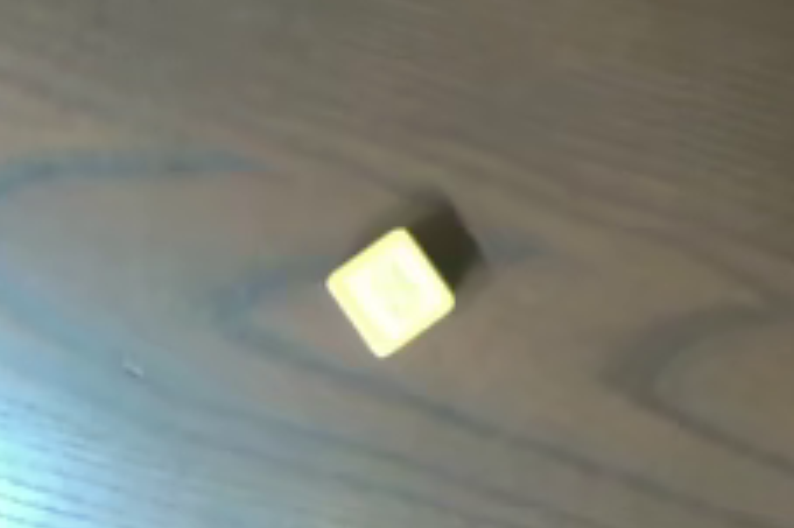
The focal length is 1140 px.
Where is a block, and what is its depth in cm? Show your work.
Position in the image: (390, 288)
Edges: (352, 321), (431, 262)
Apparent size = √((431 - 352)² + (321 - 262)²) = 99 px
True size ≈ 3.0 cm
Depth = focal length × true size / apparent size = 1140 × 3.0 / 99 = 34.5 cm
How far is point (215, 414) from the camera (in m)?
0.377
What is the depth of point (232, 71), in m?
0.383
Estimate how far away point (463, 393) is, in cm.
38.2
